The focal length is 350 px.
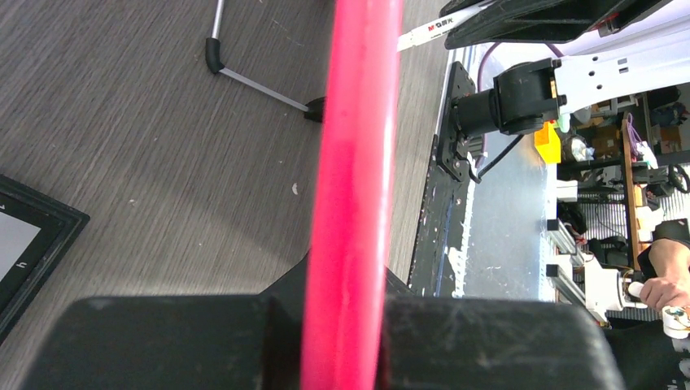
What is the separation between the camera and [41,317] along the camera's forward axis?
0.607ft

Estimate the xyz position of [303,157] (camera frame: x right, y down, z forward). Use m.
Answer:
(-0.039, -0.037, 0.327)

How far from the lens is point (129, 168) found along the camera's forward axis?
223 millimetres

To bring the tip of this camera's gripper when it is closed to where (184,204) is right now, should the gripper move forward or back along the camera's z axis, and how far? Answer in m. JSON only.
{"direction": "forward", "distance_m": 0.095}

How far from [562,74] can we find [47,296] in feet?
1.768

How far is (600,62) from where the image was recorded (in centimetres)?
41.3

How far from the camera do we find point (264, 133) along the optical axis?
0.982 feet

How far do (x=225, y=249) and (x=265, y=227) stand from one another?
0.126 ft

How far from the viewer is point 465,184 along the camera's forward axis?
55.6 centimetres

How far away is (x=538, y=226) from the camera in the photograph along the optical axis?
809 millimetres

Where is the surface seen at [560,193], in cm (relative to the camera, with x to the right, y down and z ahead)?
(205.8, -3.4, 333.1)

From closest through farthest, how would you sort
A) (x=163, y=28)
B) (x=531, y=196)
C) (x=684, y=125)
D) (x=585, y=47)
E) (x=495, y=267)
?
(x=163, y=28), (x=585, y=47), (x=495, y=267), (x=531, y=196), (x=684, y=125)

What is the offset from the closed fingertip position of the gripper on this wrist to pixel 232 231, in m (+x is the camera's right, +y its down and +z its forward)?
(-0.083, 0.008, 0.119)

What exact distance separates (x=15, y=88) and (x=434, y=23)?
9.37 inches

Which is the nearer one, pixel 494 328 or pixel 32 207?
pixel 494 328

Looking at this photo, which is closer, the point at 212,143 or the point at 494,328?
the point at 494,328

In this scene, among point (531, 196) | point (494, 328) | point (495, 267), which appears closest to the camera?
point (494, 328)

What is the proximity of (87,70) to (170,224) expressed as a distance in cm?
10.6

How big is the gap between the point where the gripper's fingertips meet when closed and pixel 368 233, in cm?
10.0

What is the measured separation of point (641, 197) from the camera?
2520mm

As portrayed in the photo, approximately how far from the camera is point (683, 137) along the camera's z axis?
294.0 cm

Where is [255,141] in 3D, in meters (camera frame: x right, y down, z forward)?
(-0.074, -0.046, 0.292)

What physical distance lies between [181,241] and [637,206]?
3134mm

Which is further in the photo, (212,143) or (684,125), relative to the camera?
(684,125)

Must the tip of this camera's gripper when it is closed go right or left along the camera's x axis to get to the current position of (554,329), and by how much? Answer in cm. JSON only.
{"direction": "right", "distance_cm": 2.2}

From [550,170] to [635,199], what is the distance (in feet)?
7.087

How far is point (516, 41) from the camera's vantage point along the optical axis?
0.218 m
